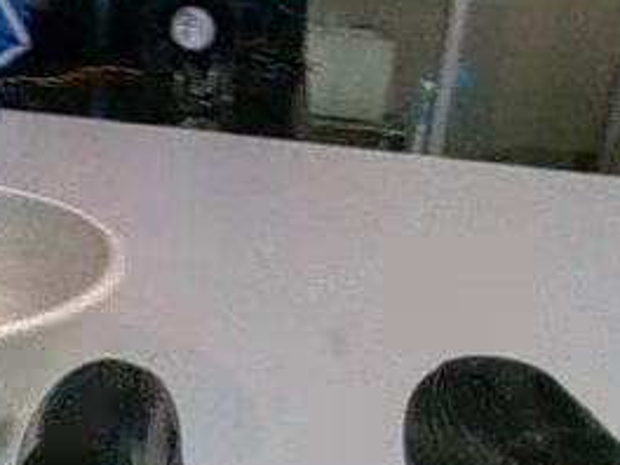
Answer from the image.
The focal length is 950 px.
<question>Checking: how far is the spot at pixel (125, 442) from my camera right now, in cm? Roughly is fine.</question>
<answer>Around 8 cm.</answer>
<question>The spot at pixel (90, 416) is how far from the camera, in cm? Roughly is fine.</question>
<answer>9 cm, roughly.</answer>
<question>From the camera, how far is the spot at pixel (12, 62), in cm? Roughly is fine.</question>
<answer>Somewhere near 96 cm.</answer>
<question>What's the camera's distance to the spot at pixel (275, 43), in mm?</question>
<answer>1258 mm, roughly.</answer>
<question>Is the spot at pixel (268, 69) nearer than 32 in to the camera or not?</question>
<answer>No</answer>
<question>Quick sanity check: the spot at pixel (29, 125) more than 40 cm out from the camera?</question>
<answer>Yes</answer>
